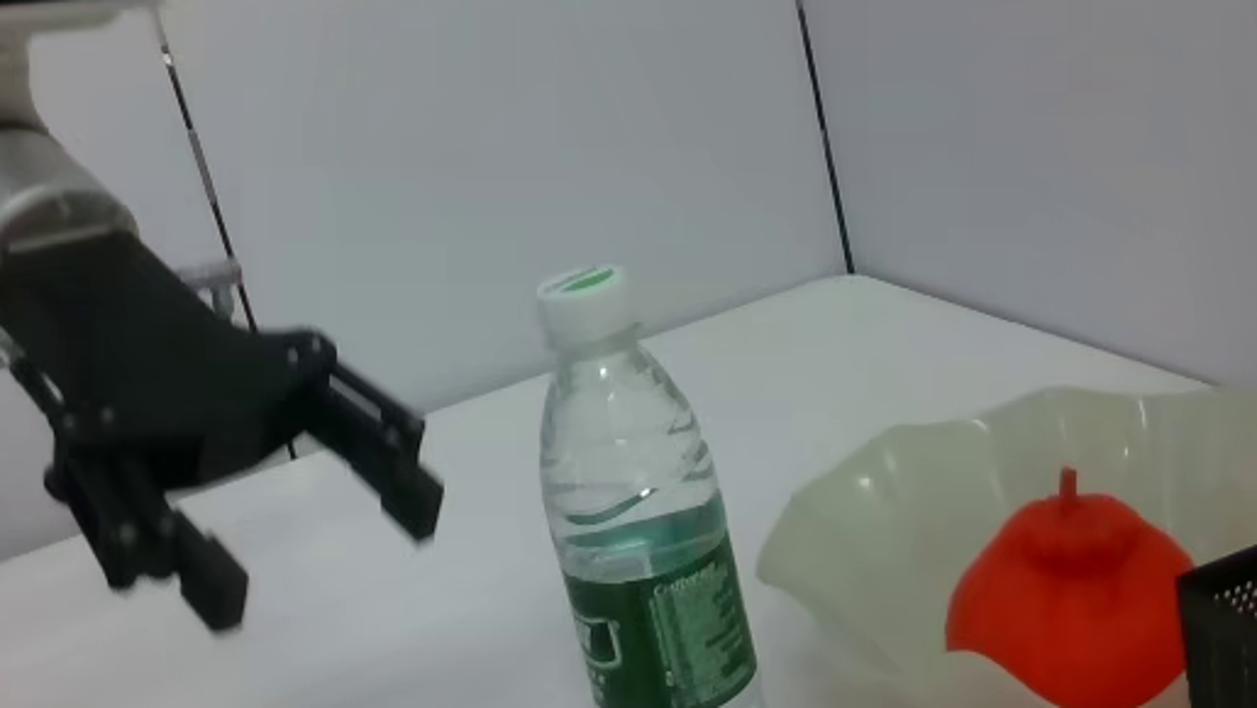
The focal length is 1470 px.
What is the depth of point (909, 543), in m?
0.59
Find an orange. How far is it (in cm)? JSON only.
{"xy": [1060, 601], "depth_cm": 46.9}
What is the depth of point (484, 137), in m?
0.93
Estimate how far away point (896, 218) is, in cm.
94.7
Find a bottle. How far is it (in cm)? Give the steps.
Pixel: (643, 555)
Edge pixels: (554, 548), (724, 506)
Apparent size = sqrt((724 - 554)^2 + (548 - 506)^2) = 175 px
True size: about 5.9 cm
Distance = focal length * true size / apparent size = 1470 * 5.9 / 175 = 49.6 cm
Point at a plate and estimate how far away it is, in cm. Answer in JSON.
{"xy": [875, 526], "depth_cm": 58.9}
